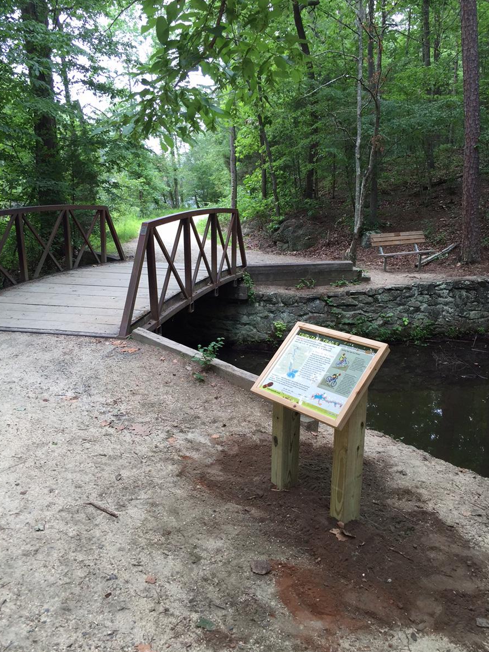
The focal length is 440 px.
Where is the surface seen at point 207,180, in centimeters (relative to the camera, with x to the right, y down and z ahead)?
(-271, -1076, 3270)

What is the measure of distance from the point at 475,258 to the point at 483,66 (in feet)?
22.6

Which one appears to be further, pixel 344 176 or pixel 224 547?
pixel 344 176

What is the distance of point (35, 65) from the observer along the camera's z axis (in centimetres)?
699

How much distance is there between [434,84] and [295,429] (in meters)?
12.6

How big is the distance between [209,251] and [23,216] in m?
6.15

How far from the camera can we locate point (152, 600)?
1.91 meters

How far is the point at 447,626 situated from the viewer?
193cm

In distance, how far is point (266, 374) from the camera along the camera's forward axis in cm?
260

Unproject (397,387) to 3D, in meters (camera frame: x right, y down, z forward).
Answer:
(2.44, 0.98, 7.07)

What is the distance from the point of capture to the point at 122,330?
16.9ft

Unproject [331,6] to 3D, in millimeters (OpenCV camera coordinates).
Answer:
(2442, -9009, 12524)

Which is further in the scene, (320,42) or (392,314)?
(320,42)

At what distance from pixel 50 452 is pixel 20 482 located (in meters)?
0.36

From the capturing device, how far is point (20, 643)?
5.40 ft

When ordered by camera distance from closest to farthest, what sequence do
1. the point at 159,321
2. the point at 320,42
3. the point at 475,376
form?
the point at 159,321, the point at 475,376, the point at 320,42

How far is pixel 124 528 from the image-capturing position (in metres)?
2.33

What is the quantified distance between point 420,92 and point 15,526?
13437mm

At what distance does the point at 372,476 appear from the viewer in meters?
3.24

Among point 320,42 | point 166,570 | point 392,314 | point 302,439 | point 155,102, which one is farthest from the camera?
point 320,42

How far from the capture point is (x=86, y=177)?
373 inches

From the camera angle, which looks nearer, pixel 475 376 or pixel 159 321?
pixel 159 321

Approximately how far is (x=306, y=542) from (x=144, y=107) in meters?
2.59
